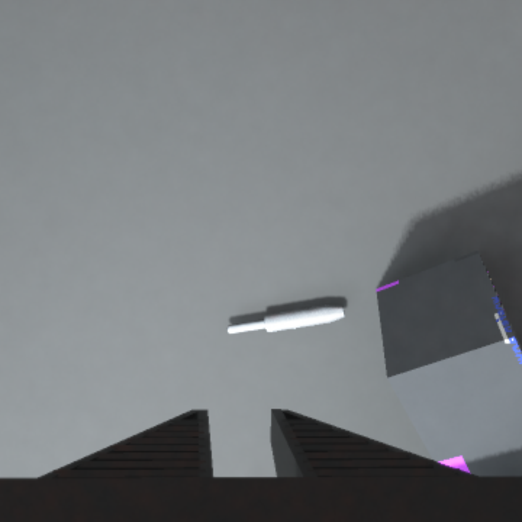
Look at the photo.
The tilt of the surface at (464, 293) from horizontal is 90°.
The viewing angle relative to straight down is 29°.
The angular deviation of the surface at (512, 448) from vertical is 90°.
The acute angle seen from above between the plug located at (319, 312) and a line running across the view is 15°.
